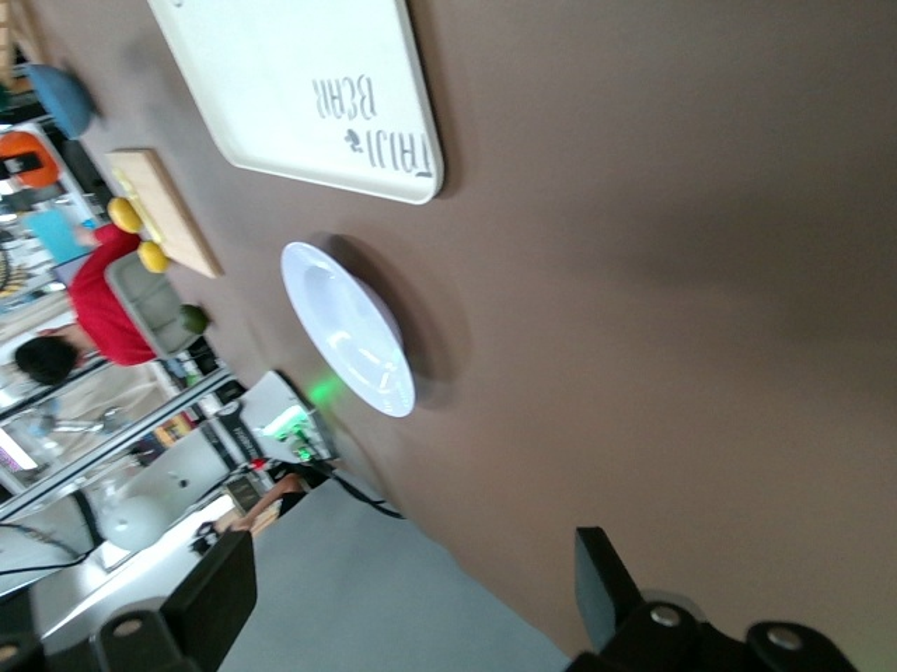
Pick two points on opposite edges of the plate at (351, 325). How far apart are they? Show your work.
Real size ≈ 20.8 cm
Opposite edges: (292, 244), (410, 409)
Apparent size = √((410 - 292)² + (409 - 244)²) = 203 px
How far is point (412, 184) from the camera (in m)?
0.395
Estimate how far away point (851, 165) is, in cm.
19.3
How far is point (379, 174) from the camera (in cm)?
42.0
